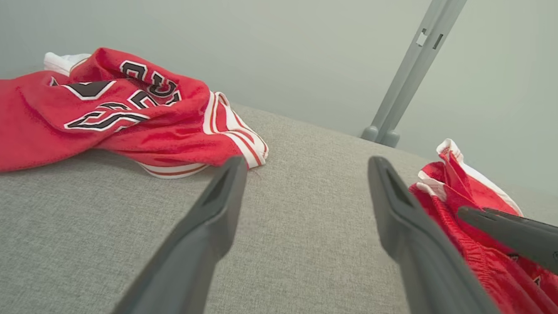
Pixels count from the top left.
The point at [253, 89] sits 69 cm from the camera.
Ranking the point at [160, 29] and the point at [332, 135] by depth, the farther comes out as the point at [160, 29].
The photo places the point at [152, 102] at a depth of 29 cm.
The point at [314, 34] is more remote from the camera than the point at [77, 136] by 37 cm.
